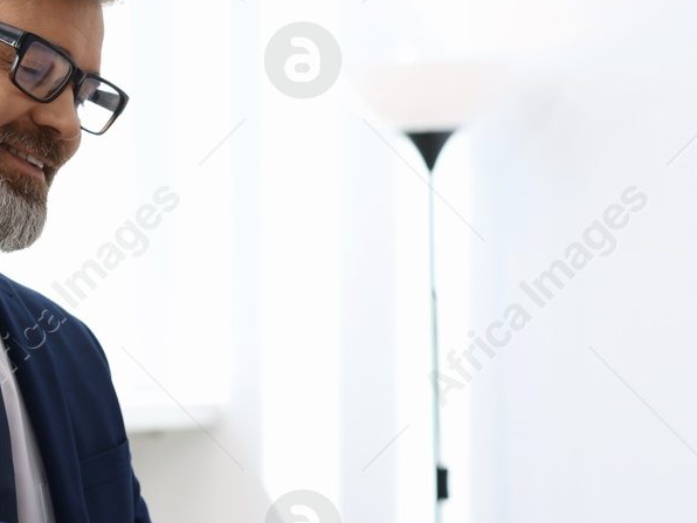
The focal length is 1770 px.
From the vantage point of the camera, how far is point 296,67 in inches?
156

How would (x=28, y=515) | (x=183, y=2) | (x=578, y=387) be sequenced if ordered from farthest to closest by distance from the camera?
(x=183, y=2)
(x=578, y=387)
(x=28, y=515)

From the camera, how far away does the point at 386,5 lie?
151 inches

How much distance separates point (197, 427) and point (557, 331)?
0.97 m

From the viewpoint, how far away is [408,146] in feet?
12.4

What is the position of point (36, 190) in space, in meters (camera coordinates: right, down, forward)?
(-0.32, -0.07, 1.88)

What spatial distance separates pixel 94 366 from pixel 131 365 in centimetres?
209

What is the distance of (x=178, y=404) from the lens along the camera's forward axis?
4078mm

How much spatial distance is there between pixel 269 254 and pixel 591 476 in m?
0.96

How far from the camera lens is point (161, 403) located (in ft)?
13.3

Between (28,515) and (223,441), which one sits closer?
(28,515)

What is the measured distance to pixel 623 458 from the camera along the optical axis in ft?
11.2

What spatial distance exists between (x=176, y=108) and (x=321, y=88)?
385 mm

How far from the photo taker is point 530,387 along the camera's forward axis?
11.7ft

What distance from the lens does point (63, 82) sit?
1813 mm

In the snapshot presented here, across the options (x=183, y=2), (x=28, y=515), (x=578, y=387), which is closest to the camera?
(x=28, y=515)

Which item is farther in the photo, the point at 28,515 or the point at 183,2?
the point at 183,2

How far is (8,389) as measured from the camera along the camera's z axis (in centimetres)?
187

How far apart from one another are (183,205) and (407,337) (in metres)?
0.65

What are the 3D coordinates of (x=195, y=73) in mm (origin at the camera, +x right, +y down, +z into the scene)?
(-345, -430, 4116)

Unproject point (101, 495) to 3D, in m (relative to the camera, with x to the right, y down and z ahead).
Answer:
(-0.26, 0.25, 1.94)

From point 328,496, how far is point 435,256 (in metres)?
0.60
